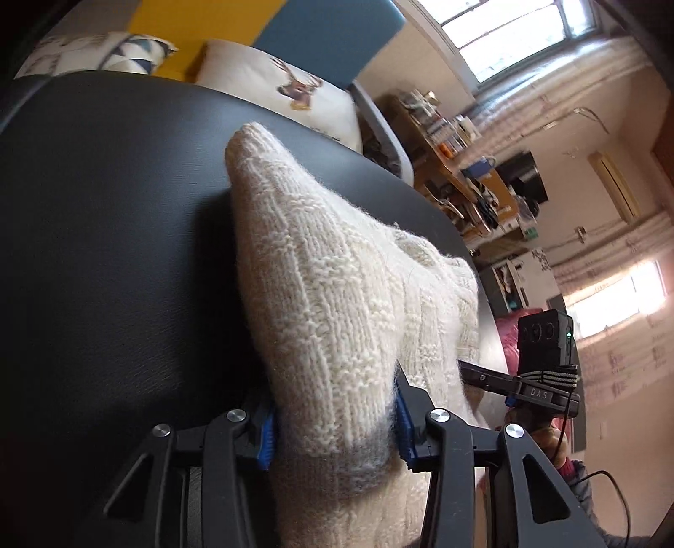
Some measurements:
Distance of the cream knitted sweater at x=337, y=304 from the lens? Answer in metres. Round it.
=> 0.08 metres from the camera.
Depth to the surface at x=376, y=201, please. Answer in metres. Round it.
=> Roughly 0.35 metres.
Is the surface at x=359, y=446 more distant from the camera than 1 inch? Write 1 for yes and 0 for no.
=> 1
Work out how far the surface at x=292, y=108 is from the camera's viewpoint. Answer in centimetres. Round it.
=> The surface at x=292, y=108 sits about 49 centimetres away.
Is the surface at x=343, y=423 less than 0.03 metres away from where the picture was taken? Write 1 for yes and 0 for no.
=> 0
